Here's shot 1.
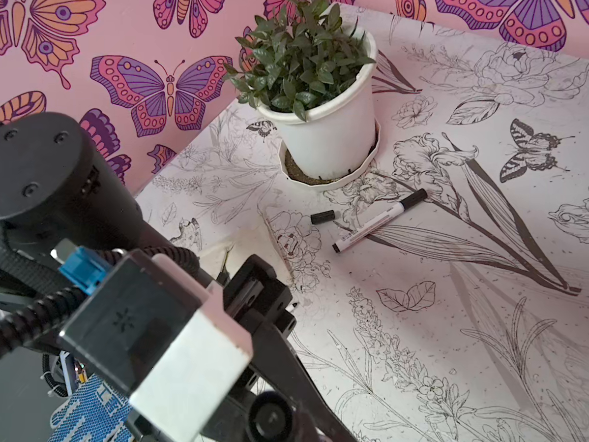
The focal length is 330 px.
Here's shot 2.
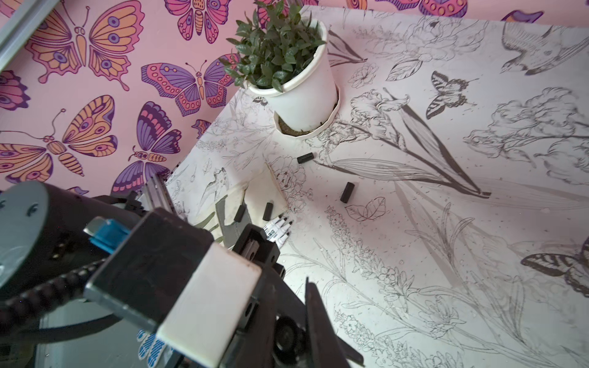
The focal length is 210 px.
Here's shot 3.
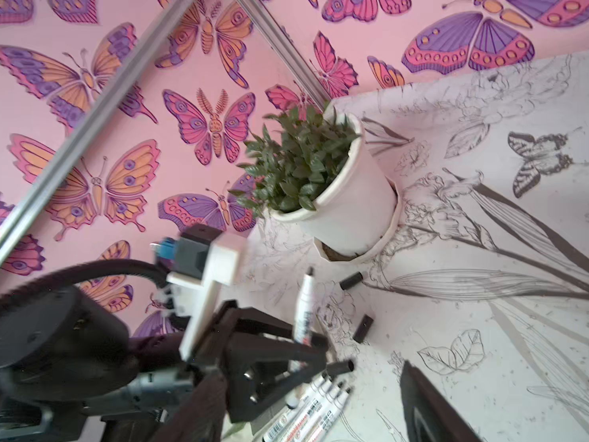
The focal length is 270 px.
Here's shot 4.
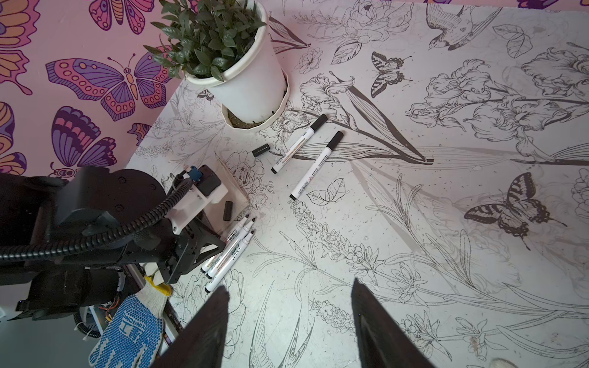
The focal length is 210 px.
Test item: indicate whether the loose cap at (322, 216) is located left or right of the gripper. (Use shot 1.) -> right
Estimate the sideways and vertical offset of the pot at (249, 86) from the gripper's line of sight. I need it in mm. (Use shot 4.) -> left 63, up 61
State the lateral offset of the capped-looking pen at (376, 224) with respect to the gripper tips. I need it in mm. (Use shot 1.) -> right 150
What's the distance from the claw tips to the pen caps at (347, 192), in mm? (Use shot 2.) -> 290
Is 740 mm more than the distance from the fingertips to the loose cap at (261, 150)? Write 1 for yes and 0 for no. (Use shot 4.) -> 1
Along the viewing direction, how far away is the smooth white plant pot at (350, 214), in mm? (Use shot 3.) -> 350
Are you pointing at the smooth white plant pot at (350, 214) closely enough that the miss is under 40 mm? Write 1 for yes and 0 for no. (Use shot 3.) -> 0
